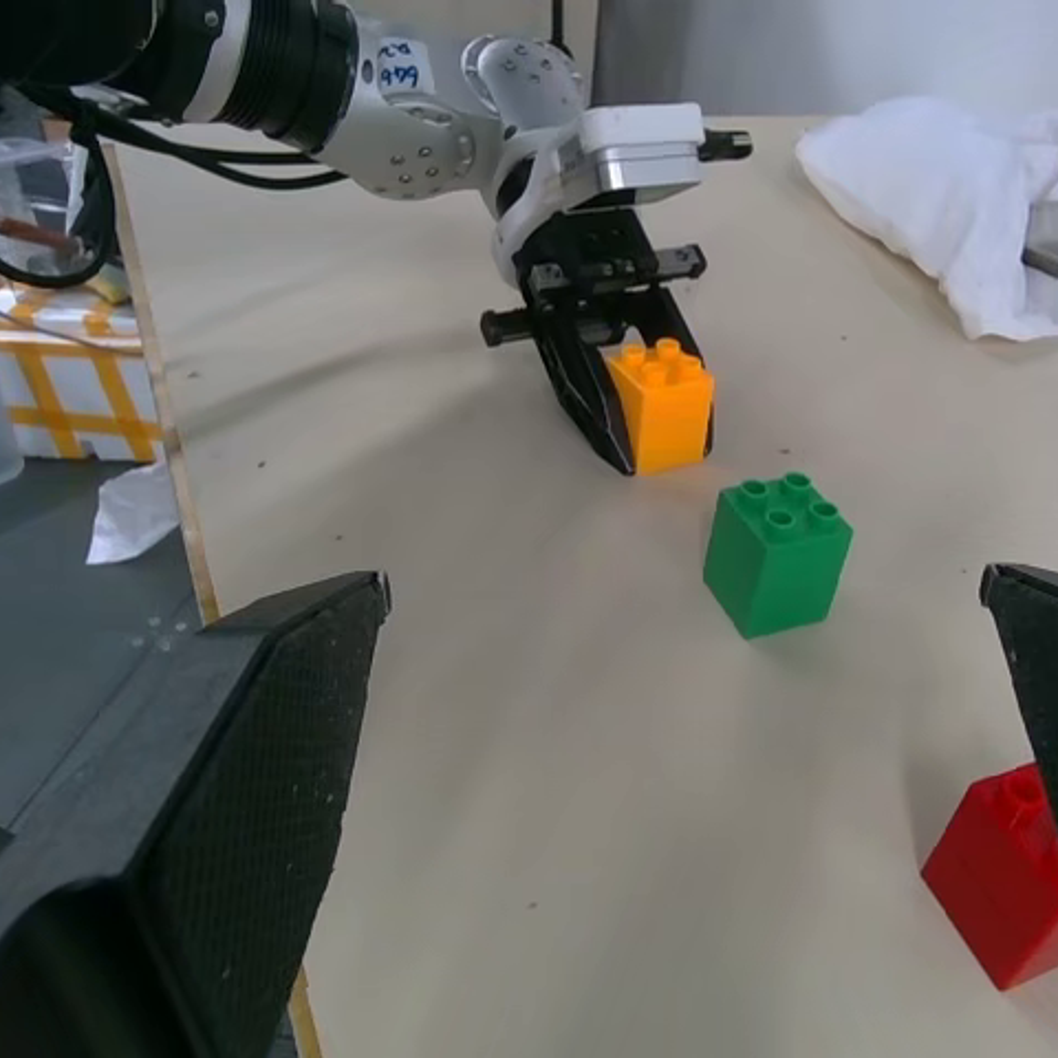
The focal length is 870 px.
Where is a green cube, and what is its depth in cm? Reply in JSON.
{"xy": [779, 545], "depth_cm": 26.1}
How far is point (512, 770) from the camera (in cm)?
24.2
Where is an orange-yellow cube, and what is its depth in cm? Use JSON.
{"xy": [666, 384], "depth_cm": 33.2}
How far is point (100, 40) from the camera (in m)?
0.26
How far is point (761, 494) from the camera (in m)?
0.27
